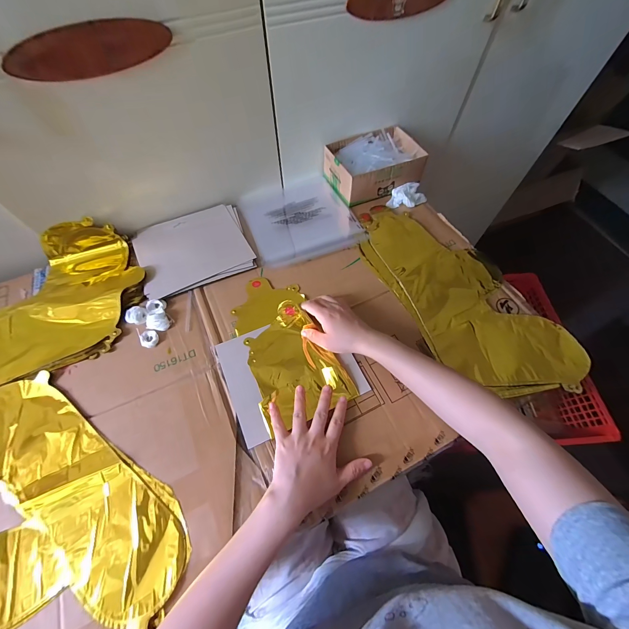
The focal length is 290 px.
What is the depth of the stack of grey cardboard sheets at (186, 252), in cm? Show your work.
Endpoints: (143, 292), (255, 254)
True size ≈ 22.4 cm
Size in pixels = √((255 − 143)² + (292 − 254)²) = 118 px
Distance = focal length × true size ÷ size in pixels = 290 × 22.4 ÷ 118 = 55.1 cm
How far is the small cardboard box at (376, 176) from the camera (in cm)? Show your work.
Endpoints: (326, 179), (424, 149)
True size ≈ 22.0 cm
Size in pixels = √((424 − 326)² + (179 − 149)²) = 102 px
Distance = focal length × true size ÷ size in pixels = 290 × 22.0 ÷ 102 = 62.5 cm
